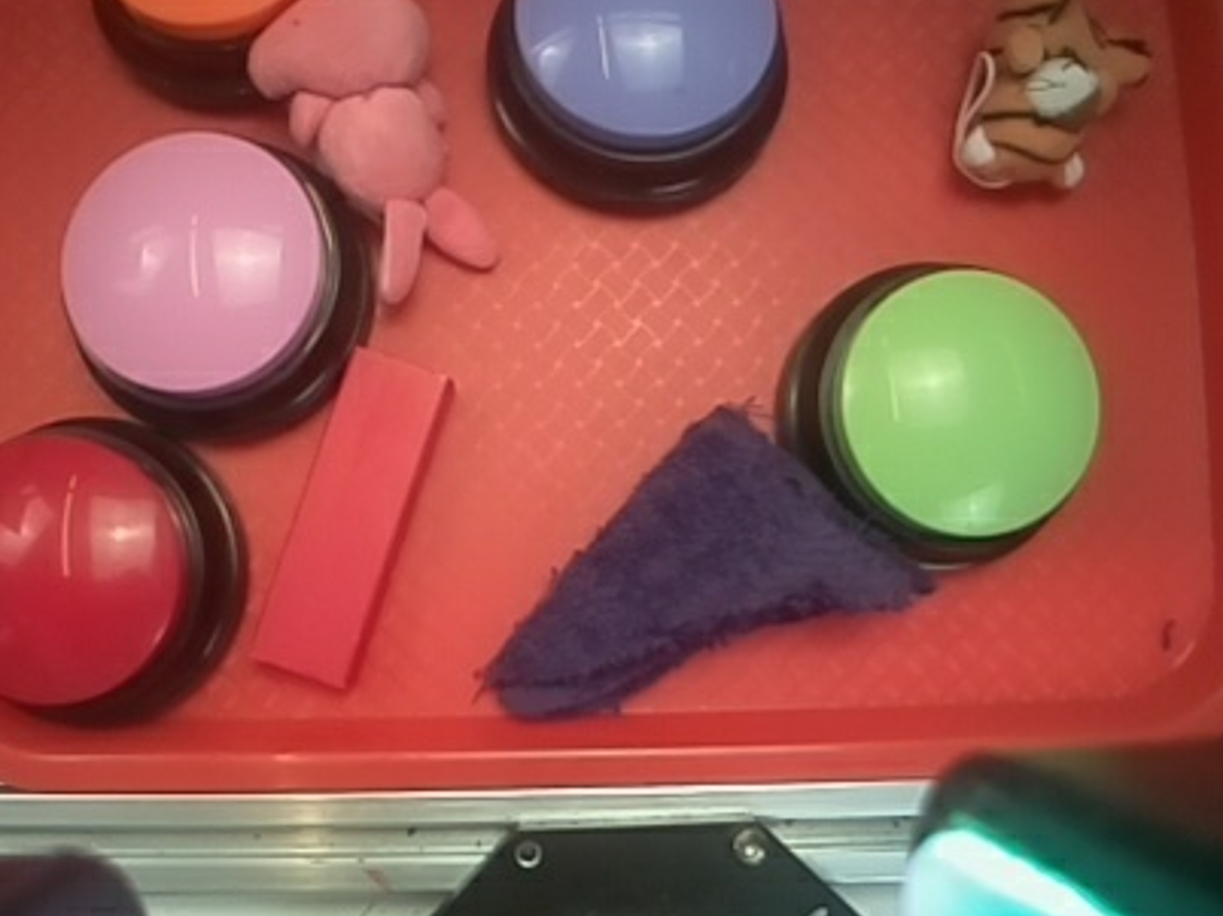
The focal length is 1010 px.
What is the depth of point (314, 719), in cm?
28.7
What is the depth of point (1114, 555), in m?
0.291
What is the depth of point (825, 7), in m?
0.297
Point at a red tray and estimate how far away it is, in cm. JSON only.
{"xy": [679, 728], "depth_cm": 28.1}
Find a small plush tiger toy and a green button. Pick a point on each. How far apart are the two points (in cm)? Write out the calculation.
Small plush tiger toy: pixel (1045, 77), depth ~ 26.7 cm
Green button: pixel (962, 400), depth ~ 25.5 cm
Offset in the image plane ~ 9.6 cm
Depth offset = 26.7 - 25.5 = 1.2 cm
Total distance = sqrt(offset in the image plane**2 + depth offset**2) = sqrt(9.6**2 + 1.2**2) = 9.7 cm
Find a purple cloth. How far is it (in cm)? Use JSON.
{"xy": [679, 561], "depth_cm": 27.9}
